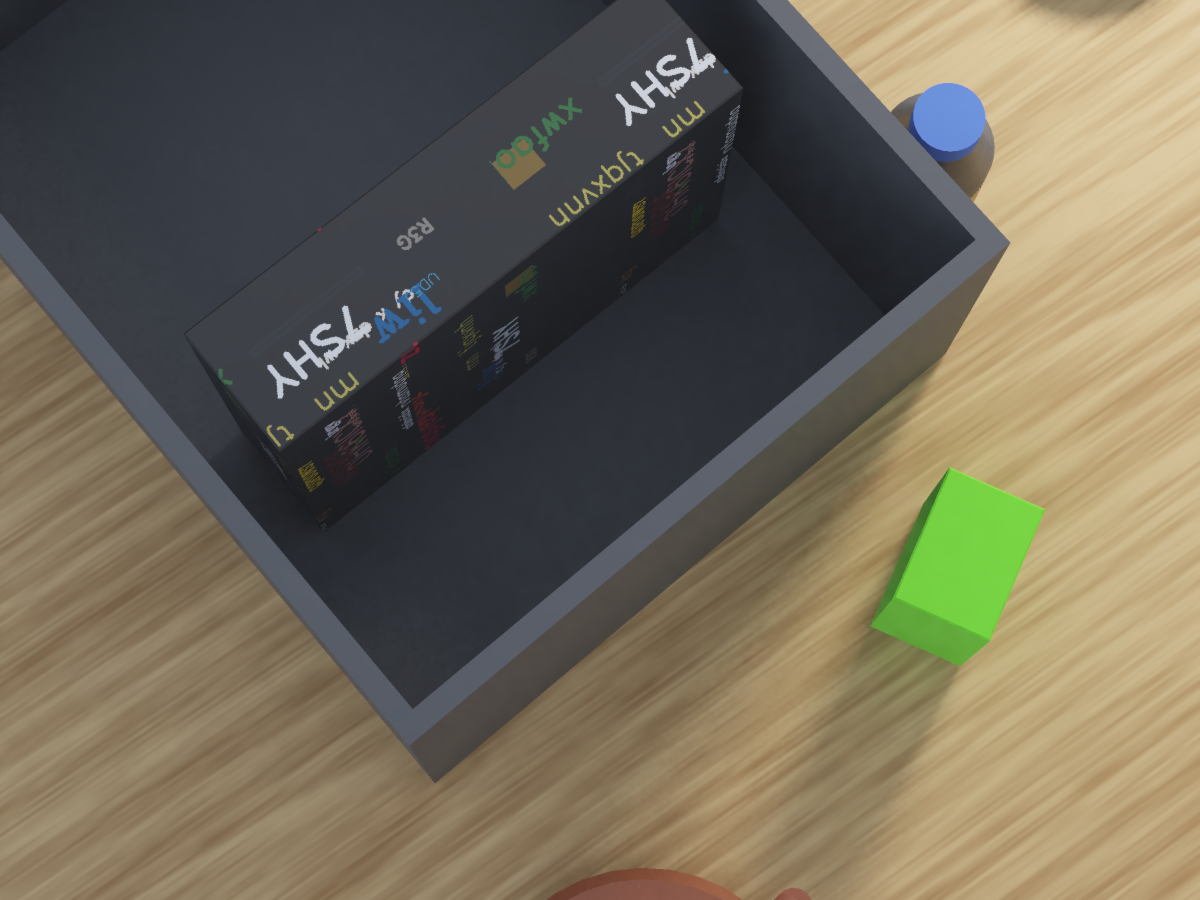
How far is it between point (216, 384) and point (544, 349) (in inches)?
6.61

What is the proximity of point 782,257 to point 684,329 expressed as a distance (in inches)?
2.23

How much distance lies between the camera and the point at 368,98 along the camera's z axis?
1.127 meters

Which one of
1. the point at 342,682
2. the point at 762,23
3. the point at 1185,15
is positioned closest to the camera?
the point at 762,23

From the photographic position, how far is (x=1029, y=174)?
3.692ft

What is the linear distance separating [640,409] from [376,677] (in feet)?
0.794

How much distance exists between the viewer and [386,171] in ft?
3.672

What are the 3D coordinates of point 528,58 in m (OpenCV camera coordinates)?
(-0.033, -0.182, 1.132)

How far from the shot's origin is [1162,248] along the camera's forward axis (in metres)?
1.118

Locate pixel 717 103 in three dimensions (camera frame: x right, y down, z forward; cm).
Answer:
(4.6, -13.5, 95.1)

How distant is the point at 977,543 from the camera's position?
3.301 feet

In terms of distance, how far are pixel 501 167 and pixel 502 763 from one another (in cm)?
27.4

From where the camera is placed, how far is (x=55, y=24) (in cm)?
113.3

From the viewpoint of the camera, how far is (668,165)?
3.187 feet

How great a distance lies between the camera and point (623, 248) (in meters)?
1.034

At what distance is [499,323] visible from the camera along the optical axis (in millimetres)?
992

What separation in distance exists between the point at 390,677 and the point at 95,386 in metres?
0.189

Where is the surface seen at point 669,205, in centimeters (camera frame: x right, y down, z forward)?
(2.9, -10.3, 102.8)

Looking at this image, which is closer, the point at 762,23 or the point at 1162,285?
the point at 762,23

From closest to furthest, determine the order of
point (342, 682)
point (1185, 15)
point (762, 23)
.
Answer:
point (762, 23)
point (342, 682)
point (1185, 15)

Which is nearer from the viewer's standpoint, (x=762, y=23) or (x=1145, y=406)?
(x=762, y=23)

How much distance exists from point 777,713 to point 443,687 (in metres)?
0.219
